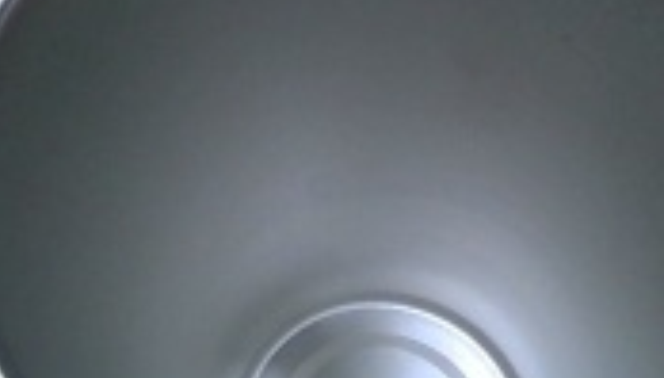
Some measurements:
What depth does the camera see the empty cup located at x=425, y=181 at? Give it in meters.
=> The camera is 0.122 m from the empty cup located at x=425, y=181.
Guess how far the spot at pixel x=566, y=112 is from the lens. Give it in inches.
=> Looks like 4.0 in.
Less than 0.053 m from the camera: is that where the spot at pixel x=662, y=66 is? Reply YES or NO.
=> NO.
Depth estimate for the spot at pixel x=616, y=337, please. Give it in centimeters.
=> Depth: 10.4 cm.
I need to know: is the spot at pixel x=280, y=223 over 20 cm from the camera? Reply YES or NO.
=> NO.
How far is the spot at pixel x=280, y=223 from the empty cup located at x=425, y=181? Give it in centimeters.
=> Estimated: 2.2 cm.
